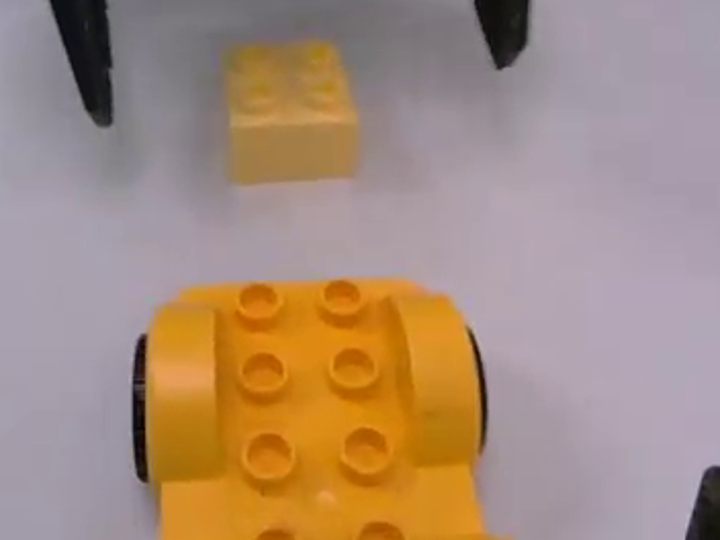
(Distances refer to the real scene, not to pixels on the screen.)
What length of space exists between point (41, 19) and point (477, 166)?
146mm

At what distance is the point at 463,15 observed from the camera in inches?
10.53

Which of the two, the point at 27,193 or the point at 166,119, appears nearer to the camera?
the point at 27,193

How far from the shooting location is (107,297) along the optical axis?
0.581ft

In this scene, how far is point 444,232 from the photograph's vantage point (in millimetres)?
200

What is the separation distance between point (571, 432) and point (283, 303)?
2.53 inches

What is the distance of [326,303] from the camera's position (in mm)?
151

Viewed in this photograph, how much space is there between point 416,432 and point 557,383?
0.050m

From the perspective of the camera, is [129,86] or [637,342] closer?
[637,342]

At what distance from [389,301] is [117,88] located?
0.400ft

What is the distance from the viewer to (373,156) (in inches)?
8.51

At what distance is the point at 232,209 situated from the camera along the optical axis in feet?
0.651

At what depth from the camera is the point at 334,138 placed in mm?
198

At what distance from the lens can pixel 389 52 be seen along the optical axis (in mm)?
249

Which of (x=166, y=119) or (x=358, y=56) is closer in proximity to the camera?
(x=166, y=119)

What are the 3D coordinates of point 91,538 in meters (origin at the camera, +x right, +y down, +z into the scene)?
(-0.048, 0.048, 0.142)

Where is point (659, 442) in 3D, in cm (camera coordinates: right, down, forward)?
(5.9, 3.4, 16.7)

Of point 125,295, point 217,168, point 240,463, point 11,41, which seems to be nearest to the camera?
point 240,463

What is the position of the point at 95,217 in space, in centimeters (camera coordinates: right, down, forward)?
(-6.5, -1.3, 19.2)

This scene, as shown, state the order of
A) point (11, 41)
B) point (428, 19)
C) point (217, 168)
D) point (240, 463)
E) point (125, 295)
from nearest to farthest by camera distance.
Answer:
point (240, 463) < point (125, 295) < point (217, 168) < point (11, 41) < point (428, 19)

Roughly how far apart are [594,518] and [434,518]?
0.134 ft

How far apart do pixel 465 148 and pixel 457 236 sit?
0.112 feet

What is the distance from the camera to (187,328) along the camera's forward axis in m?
0.137
